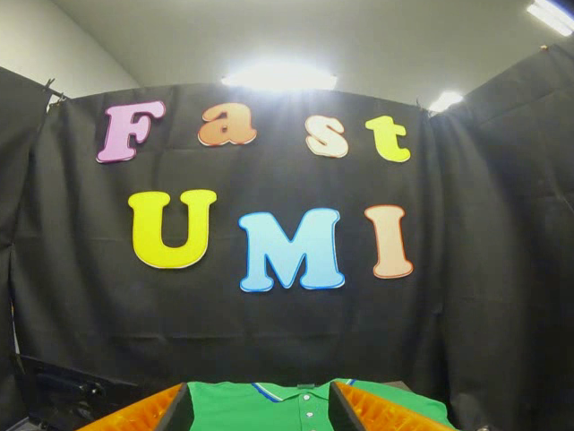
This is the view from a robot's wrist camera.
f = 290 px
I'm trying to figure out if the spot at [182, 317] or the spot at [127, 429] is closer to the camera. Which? the spot at [127, 429]
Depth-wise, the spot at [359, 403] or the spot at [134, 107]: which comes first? the spot at [359, 403]
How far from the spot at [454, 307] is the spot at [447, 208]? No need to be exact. 42 centimeters
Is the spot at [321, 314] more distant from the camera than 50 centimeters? yep
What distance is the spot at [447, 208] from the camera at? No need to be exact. 101 centimeters
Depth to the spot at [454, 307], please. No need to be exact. 86 centimeters
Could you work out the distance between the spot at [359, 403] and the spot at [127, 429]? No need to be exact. 11 centimeters
